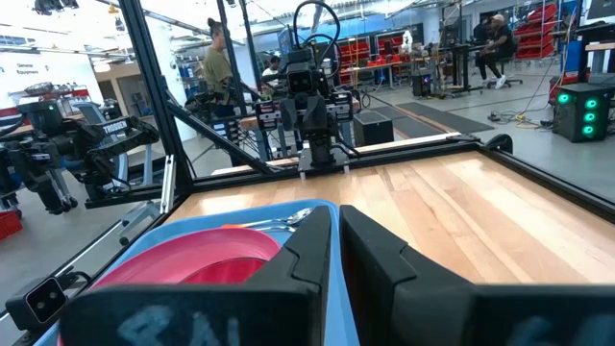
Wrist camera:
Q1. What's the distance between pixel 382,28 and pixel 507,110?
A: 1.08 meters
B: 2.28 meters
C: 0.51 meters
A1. B

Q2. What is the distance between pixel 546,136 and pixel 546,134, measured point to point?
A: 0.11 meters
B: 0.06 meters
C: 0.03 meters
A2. B

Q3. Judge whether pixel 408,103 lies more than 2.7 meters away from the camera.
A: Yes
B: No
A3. A

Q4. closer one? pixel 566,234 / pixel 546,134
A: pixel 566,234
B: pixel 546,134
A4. A

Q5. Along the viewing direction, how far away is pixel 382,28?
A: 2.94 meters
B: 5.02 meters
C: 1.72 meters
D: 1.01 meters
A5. B

